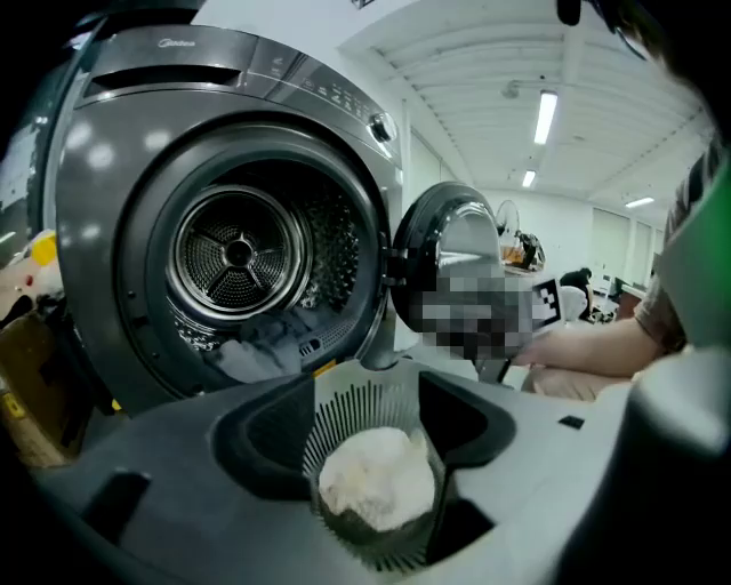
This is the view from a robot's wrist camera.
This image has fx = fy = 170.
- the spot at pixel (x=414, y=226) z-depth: 37cm
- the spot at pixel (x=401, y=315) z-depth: 47cm
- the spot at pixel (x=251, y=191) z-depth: 49cm
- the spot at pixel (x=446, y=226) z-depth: 37cm
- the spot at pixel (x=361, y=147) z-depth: 26cm
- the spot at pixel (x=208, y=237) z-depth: 44cm
